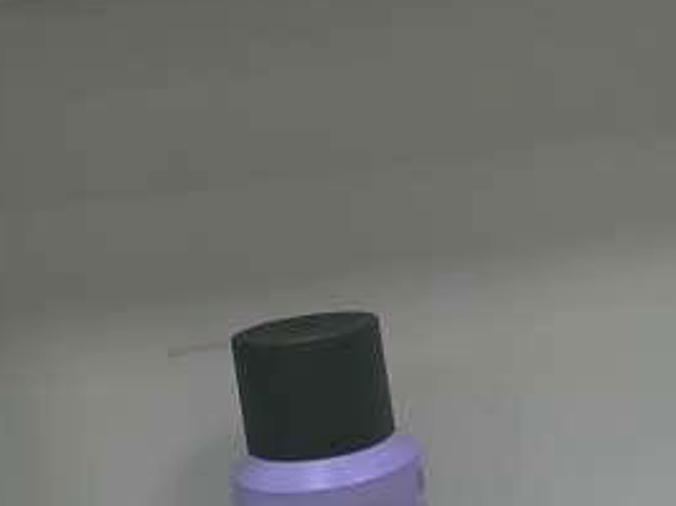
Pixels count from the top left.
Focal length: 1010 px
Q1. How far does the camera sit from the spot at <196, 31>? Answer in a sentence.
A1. The depth is 269 mm.

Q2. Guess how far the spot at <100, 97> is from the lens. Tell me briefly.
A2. Approximately 266 mm.

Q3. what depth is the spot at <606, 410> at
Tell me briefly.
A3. 295 mm.

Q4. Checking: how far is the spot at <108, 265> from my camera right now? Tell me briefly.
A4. Roughly 270 mm.

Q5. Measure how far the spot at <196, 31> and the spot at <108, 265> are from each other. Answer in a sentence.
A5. That's roughly 65 mm.

